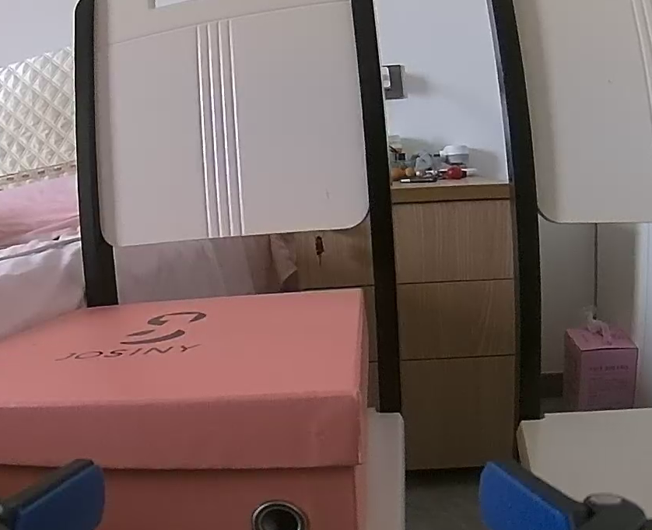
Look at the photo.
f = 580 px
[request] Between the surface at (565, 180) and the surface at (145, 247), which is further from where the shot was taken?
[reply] The surface at (145, 247)
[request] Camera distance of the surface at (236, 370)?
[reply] Roughly 29.1 cm
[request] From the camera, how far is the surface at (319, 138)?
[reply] Roughly 56.5 cm
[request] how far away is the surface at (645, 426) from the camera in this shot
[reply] Roughly 45.9 cm
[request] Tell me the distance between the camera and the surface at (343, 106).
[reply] Roughly 55.8 cm
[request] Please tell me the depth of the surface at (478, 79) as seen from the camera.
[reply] Roughly 135.3 cm
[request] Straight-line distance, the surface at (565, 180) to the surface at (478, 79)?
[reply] Roughly 93.4 cm
